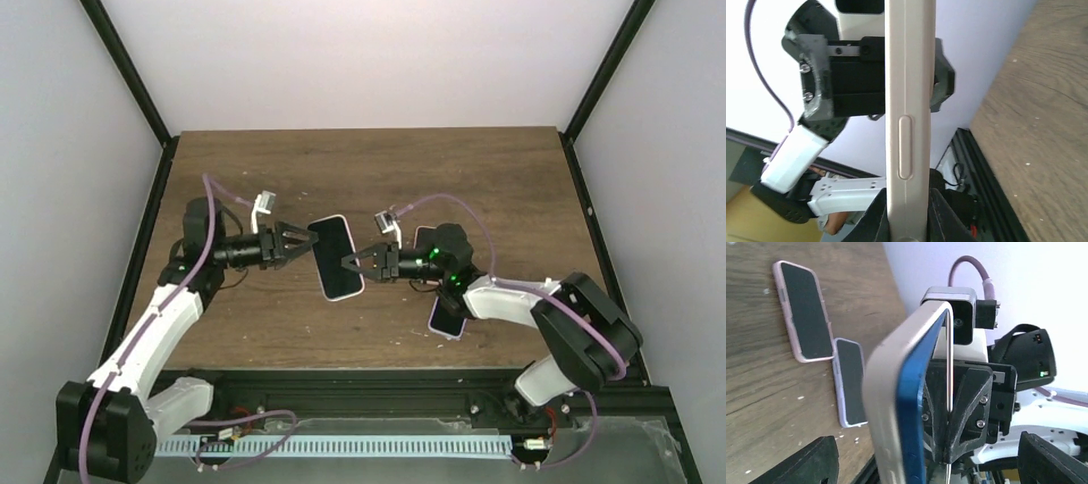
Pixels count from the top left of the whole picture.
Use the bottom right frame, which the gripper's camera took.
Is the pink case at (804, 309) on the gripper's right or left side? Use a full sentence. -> Measured against the claw, the pink case at (804, 309) lies left.
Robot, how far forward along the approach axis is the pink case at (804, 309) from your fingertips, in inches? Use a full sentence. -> Measured along the approach axis, the fingertips are short of the pink case at (804, 309) by 11.9 inches.
